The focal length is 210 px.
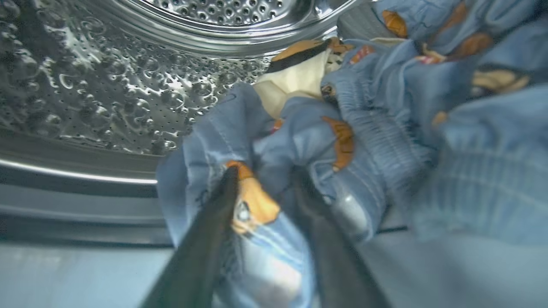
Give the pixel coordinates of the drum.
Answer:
(129, 85)

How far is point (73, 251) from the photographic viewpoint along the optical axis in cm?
11.4

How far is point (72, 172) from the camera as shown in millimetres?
129

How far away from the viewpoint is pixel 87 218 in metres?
0.12

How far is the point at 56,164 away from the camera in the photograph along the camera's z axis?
5.05 inches

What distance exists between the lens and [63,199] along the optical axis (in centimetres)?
12.3

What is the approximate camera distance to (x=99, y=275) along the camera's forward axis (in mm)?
112

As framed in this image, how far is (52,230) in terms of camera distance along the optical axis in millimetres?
114

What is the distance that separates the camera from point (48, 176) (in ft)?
0.41
